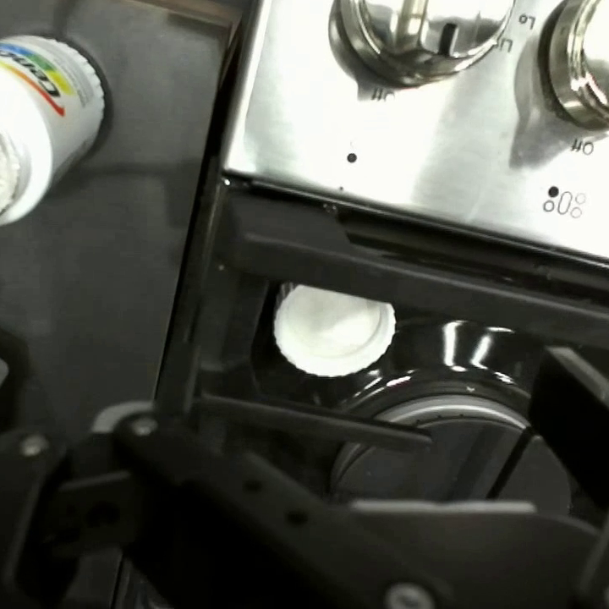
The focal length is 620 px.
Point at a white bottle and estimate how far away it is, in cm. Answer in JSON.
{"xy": [57, 111], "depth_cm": 20.5}
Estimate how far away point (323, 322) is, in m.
0.257
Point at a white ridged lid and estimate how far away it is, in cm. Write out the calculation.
Position in the image: (334, 333)
Opposite edges: (273, 322), (387, 347)
Apparent size = sqrt((387 - 273)**2 + (347 - 322)**2) = 117 px
Real size ~ 4.8 cm
Depth = focal length * real size / apparent size = 620 * 4.8 / 117 = 25.4 cm
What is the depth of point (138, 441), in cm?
11.0
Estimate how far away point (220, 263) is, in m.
0.212
